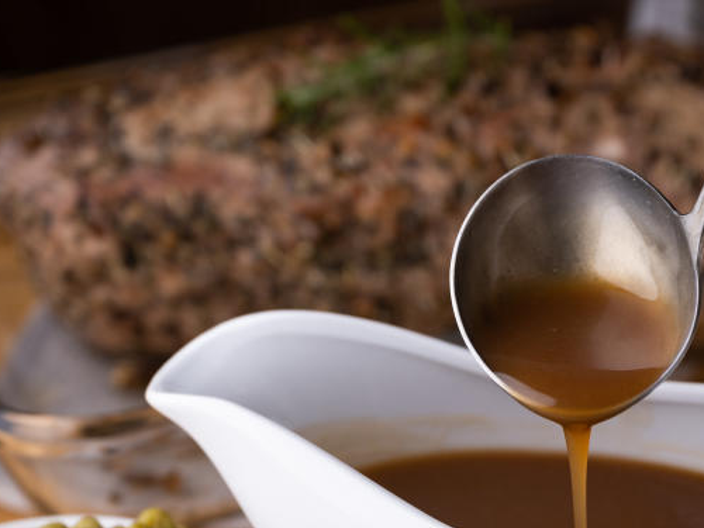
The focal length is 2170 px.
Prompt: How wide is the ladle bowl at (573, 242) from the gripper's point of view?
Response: 5.9 centimeters

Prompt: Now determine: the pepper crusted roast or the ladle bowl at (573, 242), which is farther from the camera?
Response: the pepper crusted roast

